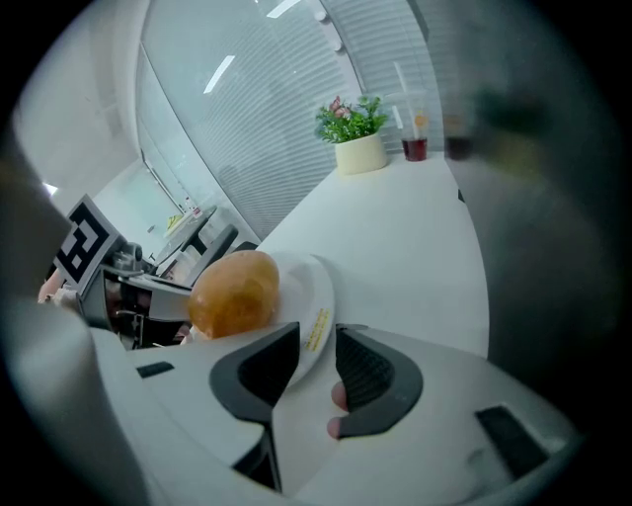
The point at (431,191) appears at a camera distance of 7 in.
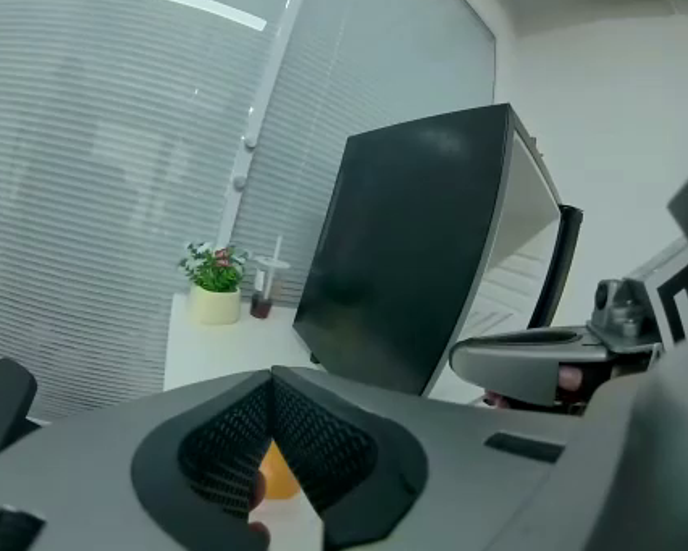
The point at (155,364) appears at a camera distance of 23 in.
